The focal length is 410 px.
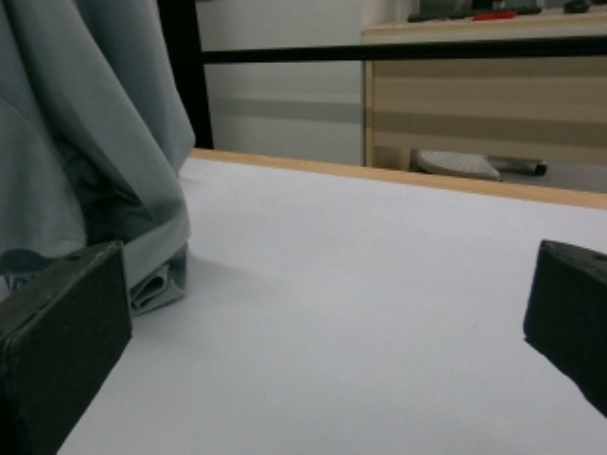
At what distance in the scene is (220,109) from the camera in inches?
74.54

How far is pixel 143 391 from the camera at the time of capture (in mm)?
238

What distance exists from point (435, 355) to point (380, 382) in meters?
0.04

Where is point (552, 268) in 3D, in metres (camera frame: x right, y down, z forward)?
(0.052, 0.009, 0.088)

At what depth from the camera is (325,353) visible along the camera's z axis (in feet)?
0.85

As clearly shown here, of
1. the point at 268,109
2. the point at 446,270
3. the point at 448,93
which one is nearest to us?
the point at 446,270

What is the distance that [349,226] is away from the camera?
1.339ft

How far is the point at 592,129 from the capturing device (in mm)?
1267

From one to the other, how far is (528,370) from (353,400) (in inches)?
4.03

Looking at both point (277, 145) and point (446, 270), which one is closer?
point (446, 270)

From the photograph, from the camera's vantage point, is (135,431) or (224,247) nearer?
(135,431)

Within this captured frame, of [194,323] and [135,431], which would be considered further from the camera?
[194,323]

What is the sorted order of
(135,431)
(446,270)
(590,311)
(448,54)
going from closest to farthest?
(590,311) → (135,431) → (446,270) → (448,54)

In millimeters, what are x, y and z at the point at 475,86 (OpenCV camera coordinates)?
(566, -468, 1377)

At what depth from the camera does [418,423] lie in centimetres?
21.1

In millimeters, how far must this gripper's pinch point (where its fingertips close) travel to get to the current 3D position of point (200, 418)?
156

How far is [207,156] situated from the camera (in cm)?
69.7

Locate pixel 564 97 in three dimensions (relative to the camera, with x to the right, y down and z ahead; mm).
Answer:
(789, -395, 1269)

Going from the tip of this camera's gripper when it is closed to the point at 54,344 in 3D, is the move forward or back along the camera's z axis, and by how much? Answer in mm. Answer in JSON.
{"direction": "back", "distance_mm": 49}

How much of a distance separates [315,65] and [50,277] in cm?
165.5

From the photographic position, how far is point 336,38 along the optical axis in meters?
1.47

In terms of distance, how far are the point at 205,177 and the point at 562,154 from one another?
1.25m

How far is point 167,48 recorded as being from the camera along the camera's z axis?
155.3cm

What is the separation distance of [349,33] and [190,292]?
1.36 meters

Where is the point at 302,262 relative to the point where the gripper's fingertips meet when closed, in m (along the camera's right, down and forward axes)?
(-0.006, 0.024, 0.242)

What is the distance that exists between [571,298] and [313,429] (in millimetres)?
163

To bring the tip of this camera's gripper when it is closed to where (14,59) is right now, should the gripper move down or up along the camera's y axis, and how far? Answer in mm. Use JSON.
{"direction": "up", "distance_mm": 98}
